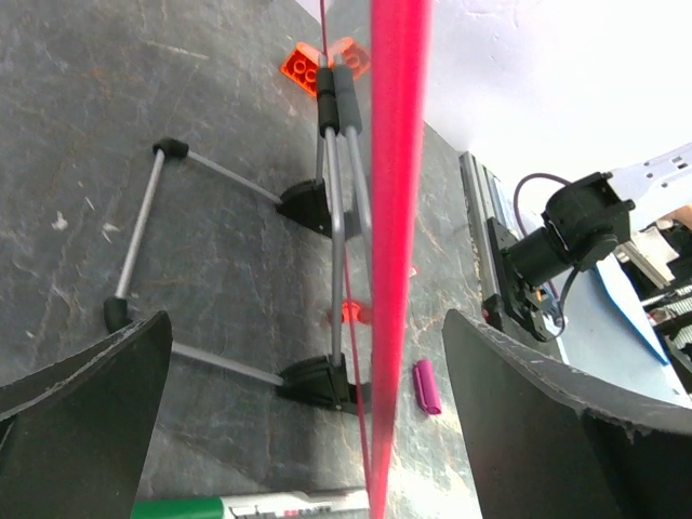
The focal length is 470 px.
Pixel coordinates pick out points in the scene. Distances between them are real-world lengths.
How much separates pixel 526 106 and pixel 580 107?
86 mm

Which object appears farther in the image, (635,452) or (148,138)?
(148,138)

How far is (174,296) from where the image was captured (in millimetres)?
249

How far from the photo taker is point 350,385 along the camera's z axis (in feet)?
0.917

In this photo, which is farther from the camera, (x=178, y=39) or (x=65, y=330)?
(x=178, y=39)

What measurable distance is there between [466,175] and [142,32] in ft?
1.885

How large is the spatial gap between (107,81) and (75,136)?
6.9cm

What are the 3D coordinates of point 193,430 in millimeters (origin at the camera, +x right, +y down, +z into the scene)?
(-72, 80, 213)

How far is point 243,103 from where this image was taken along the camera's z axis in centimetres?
41.7

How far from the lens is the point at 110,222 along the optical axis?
0.808 ft

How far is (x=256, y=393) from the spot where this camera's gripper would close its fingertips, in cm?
12.0

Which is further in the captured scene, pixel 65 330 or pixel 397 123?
pixel 65 330

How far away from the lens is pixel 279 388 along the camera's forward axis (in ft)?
0.860

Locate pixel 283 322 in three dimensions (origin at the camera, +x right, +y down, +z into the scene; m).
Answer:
(-0.040, 0.040, 0.296)

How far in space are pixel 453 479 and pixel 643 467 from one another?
0.954 feet

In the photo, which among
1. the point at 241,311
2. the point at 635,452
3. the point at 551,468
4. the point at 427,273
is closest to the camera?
the point at 635,452

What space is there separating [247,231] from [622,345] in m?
0.736

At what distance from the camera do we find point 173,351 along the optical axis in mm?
225

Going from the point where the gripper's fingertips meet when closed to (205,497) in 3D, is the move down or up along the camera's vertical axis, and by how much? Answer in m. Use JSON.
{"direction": "down", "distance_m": 0.086}

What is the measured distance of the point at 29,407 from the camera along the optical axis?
0.073m

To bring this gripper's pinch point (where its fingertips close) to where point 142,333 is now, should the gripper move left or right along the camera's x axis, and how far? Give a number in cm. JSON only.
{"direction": "left", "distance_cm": 4.1}

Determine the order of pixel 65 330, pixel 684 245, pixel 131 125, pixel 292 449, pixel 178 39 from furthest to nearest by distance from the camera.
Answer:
pixel 684 245 → pixel 178 39 → pixel 131 125 → pixel 292 449 → pixel 65 330

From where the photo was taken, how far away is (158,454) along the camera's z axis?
197mm

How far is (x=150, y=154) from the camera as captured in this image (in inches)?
11.73

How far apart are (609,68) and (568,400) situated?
0.833 m

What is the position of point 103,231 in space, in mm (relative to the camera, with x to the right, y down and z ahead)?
(-129, -15, 240)

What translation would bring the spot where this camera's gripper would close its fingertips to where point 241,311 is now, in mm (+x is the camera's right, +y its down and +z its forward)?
(-50, 12, 128)
